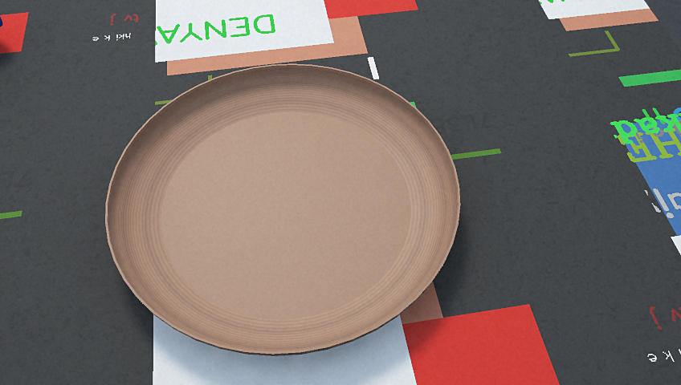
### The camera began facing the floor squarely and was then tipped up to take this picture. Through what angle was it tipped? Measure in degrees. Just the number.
35

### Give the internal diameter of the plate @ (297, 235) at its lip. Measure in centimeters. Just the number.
20

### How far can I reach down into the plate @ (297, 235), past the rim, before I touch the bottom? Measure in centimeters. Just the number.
2

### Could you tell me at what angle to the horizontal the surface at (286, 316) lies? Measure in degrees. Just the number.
3

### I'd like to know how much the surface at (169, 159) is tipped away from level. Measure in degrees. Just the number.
18

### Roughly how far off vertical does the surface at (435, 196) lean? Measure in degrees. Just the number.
64

